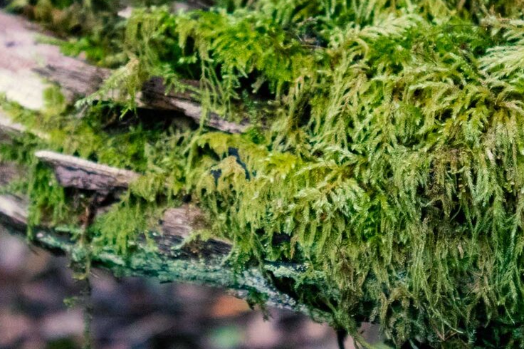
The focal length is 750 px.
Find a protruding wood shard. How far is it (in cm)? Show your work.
Location: (86, 173)
Opposite edges: (35, 155), (129, 184)
Span in the image = sqrt((129 - 35)^2 + (184 - 155)^2) = 98 px
Real span: about 3.2 cm
Depth = focal length * real span / span in the image = 750 * 3.2 / 98 = 24.5 cm
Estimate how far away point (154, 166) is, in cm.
24.4
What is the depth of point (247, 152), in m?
0.23
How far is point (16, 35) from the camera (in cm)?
27.9
